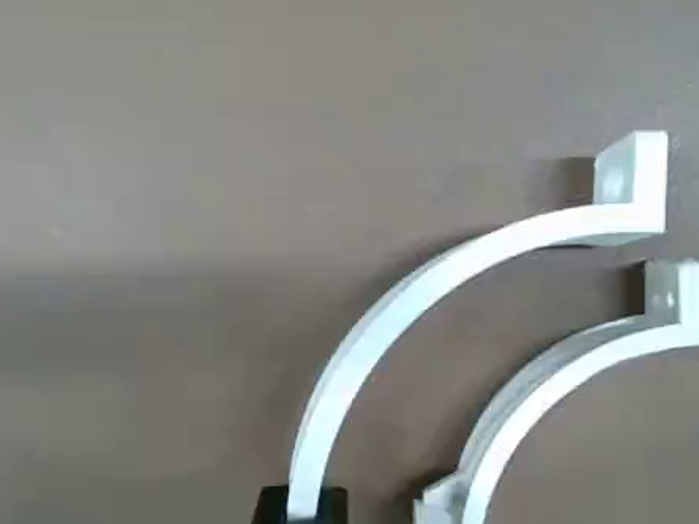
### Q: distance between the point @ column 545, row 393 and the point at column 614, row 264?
1.8 in

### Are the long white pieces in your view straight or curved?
Curved

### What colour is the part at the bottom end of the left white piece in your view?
Black

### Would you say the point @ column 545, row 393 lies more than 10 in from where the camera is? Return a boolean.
False

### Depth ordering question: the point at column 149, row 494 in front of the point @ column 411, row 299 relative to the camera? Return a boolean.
False

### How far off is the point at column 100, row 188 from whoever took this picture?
7.2 in

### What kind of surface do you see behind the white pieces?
They are seen against a plain, brownish-grey surface.

